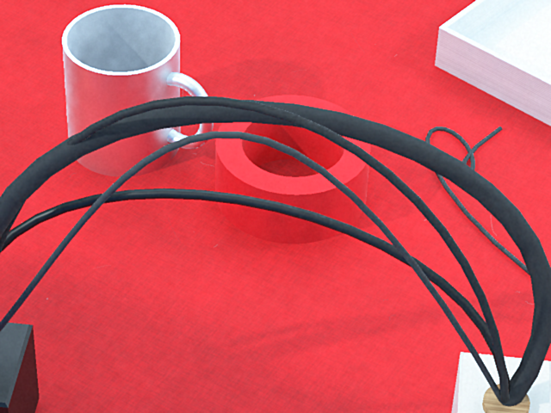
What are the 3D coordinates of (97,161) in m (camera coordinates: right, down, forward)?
(-0.134, -0.034, 1.314)

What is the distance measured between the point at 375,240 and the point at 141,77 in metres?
0.310

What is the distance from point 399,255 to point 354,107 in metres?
0.389

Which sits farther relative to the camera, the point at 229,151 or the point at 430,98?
the point at 430,98

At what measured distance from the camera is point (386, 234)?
3.138ft

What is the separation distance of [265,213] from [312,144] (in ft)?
0.311

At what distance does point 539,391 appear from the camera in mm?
1064

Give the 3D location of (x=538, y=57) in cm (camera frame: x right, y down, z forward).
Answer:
(21.7, -12.3, 144.3)

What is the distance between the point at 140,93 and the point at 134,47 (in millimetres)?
82

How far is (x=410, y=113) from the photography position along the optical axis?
4.552ft

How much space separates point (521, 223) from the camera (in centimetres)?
101.8

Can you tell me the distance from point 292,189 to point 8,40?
1.089ft

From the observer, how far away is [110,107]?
1.275 meters

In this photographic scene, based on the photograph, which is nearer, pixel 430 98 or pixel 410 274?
pixel 410 274

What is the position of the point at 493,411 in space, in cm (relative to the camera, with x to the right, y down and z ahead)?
(13.0, 12.3, 104.4)

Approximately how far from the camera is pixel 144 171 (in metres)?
1.321

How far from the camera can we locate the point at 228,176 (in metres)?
1.260

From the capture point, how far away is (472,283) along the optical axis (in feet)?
3.200

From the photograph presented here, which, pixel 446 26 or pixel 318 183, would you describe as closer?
pixel 318 183

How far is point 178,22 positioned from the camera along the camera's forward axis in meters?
1.468

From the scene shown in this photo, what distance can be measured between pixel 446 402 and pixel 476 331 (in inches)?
2.78
